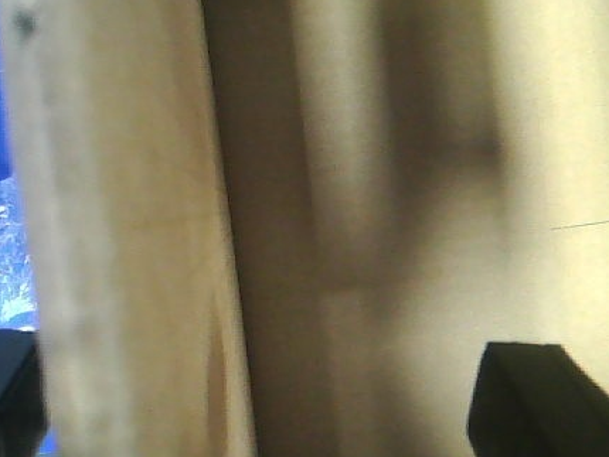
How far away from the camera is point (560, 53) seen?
28.5cm

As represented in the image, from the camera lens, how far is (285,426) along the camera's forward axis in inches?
11.16

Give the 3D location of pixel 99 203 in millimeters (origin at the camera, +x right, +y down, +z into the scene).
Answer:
(-16, -2, 55)

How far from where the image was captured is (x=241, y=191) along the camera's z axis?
0.282 m

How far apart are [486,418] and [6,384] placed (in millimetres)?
72

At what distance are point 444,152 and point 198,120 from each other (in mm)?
211

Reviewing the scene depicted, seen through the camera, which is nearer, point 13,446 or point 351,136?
point 13,446

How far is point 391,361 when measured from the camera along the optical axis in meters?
0.287

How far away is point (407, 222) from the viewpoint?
286 mm

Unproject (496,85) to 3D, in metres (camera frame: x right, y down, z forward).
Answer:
(0.075, -0.056, 0.285)

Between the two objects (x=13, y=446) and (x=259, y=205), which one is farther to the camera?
(x=259, y=205)

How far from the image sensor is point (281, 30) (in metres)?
0.285

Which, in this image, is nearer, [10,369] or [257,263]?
[10,369]

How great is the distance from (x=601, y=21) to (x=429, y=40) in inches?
2.59

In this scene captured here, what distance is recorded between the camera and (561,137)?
0.287 m

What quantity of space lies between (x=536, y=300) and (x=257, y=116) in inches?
5.28

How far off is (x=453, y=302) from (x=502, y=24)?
0.365ft

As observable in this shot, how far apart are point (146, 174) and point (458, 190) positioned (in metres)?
0.238

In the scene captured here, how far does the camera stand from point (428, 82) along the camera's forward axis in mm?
284

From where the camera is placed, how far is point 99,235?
0.055 m

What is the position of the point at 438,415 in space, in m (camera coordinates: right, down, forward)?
(0.054, 0.075, 0.288)
